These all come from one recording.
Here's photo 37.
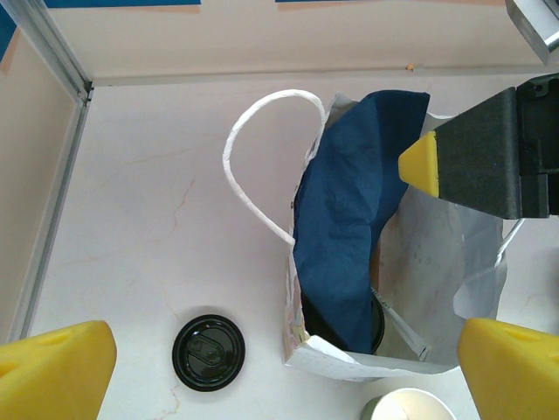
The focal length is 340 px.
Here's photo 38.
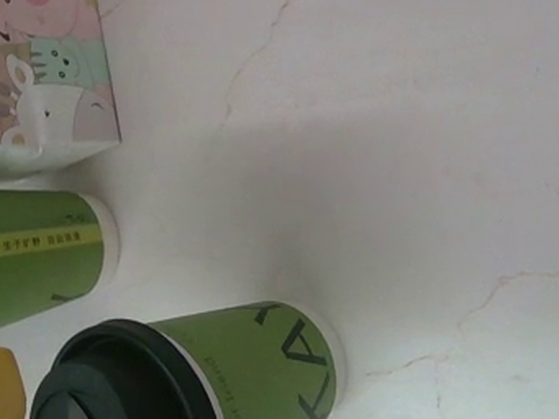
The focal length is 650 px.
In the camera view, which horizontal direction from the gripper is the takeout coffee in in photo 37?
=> right
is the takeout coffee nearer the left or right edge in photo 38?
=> left
